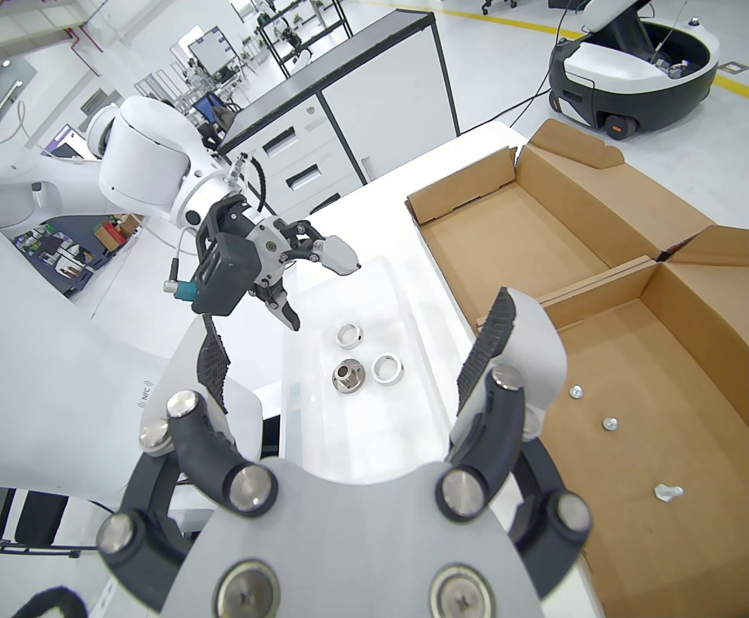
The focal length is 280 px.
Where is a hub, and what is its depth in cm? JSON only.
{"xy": [349, 374], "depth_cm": 43.3}
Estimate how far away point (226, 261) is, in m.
0.200
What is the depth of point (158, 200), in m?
0.282
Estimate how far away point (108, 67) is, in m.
4.376
